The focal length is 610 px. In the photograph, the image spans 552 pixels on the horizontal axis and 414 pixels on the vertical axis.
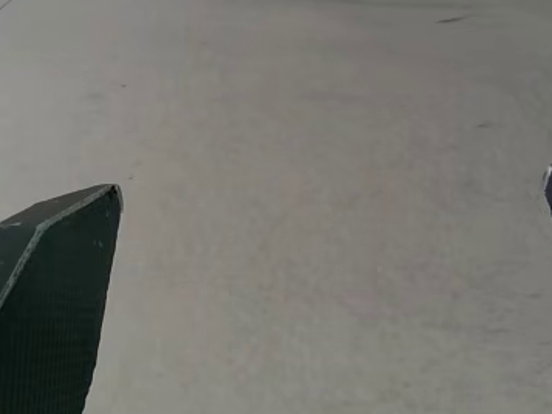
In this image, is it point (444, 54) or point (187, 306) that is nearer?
point (187, 306)

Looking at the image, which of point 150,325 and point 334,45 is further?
point 334,45

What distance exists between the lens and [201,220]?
0.259 metres

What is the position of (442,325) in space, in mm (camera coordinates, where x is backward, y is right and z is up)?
(-222, 60, -42)

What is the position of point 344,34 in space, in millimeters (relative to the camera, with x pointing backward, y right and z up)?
(-354, 40, 102)

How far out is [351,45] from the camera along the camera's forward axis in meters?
0.347

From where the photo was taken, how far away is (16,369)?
6.7 centimetres

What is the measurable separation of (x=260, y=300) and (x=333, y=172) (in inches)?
2.98

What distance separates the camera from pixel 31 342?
2.78 inches

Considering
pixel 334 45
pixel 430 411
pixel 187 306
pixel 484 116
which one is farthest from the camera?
pixel 334 45

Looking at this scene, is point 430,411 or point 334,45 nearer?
point 430,411

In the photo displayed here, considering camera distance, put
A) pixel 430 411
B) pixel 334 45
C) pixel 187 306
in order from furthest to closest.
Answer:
1. pixel 334 45
2. pixel 187 306
3. pixel 430 411

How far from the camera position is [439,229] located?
25.3 centimetres

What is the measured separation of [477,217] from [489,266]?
0.086 ft

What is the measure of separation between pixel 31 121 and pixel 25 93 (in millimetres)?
26

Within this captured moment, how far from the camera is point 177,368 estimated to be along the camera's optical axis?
0.214 m

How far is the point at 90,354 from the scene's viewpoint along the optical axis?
3.46 inches

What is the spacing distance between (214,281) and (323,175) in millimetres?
73

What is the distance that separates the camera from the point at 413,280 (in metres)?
0.236

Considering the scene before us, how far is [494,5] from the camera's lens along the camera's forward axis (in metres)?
0.372

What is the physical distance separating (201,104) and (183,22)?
8.3 cm

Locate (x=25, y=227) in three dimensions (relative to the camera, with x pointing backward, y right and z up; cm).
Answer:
(-7.6, -3.1, -0.3)

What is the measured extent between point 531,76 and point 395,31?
81 millimetres
